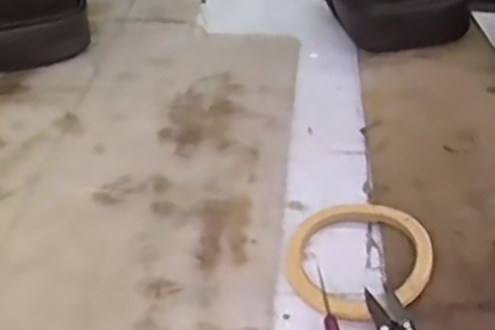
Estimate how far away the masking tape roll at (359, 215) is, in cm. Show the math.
Edge pixels: (285, 262), (434, 262)
Actual span ≈ 9.6 cm
Span in pixels = 434 − 285 = 149 px
Focal length ≈ 750 px
Distance from the camera = focal length × actual span / span in pixels = 750 × 9.6 / 149 = 48.3 cm
